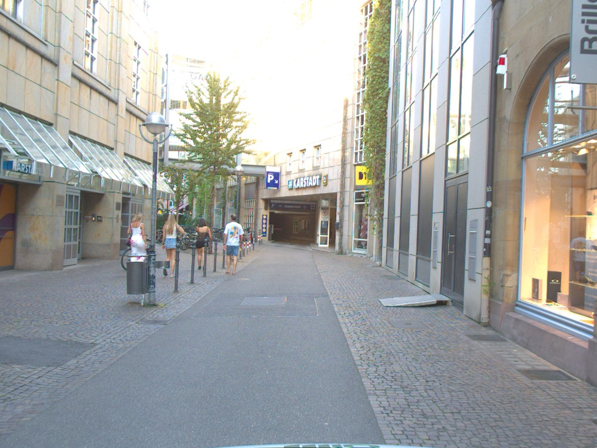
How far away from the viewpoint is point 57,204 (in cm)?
1668

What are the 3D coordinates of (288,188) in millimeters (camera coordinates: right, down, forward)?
(-654, -2315, 40950)

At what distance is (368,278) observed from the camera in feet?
55.9

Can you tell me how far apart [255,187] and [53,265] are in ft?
101

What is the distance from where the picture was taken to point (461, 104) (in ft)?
38.0

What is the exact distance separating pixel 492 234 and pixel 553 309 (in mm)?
1856

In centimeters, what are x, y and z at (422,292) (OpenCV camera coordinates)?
(281, 148, 1363)

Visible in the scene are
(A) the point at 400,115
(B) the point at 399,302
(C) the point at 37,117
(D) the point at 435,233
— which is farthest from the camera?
(A) the point at 400,115

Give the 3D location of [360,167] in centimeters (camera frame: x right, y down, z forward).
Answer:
(276, -237, 2659)

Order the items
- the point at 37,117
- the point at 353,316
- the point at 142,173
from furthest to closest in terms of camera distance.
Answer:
the point at 142,173, the point at 37,117, the point at 353,316

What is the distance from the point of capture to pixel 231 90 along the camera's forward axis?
29389 millimetres

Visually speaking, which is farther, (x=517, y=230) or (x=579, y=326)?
(x=517, y=230)

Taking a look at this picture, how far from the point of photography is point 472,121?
10517 mm

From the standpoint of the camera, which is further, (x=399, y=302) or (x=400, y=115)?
(x=400, y=115)

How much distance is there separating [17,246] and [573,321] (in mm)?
14608

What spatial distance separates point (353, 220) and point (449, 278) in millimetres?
19776

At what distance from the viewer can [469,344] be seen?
7.91 metres

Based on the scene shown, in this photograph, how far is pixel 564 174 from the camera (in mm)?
9236

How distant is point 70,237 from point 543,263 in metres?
14.7

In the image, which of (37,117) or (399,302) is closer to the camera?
(399,302)

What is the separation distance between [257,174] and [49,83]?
29876 millimetres

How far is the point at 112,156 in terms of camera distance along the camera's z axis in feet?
68.5

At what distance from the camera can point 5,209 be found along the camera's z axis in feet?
52.8
